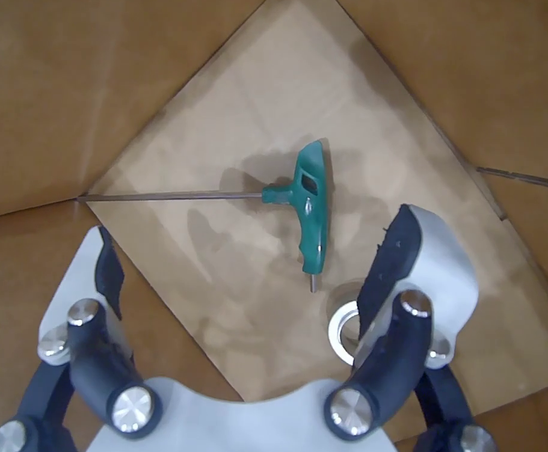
1. I want to know how far the green T-handle hex key near column 312, row 208 is from the camera.
About 6.3 inches.
2. I want to know how far the surface at column 138, row 180 is from the camera.
About 7.7 inches.
3. I want to know how far the surface at column 323, row 368 is from the camera.
About 8.2 inches.
4. I want to know how far the surface at column 396, row 405 is from the camera.
About 2.5 inches.
